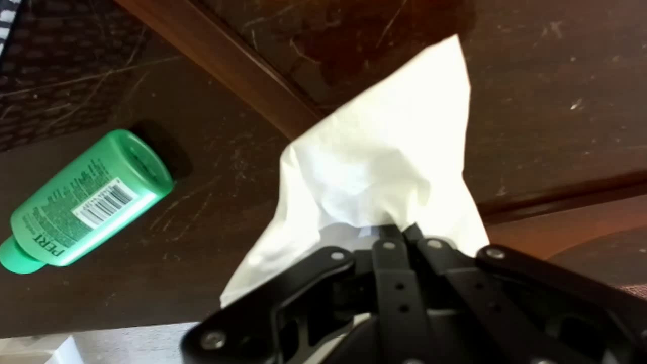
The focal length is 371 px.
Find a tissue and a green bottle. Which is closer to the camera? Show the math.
Tissue: at (384, 156), depth ≈ 13.6 cm
Green bottle: at (88, 202), depth ≈ 17.3 cm
Comparison: 13.6 < 17.3
Closer: tissue
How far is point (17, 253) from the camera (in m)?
0.187
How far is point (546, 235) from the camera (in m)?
0.194
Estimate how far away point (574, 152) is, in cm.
17.8
